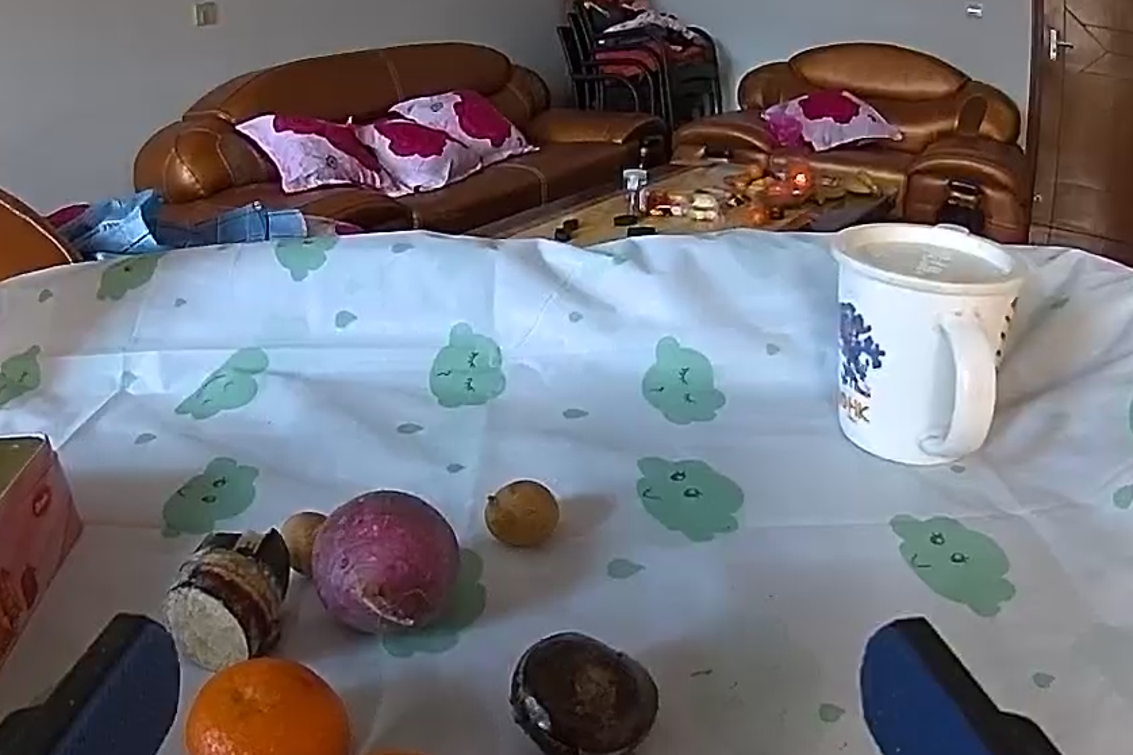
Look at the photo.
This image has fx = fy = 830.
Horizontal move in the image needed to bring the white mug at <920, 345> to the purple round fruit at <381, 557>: left.
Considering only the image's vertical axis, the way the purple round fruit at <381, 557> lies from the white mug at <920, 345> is down.
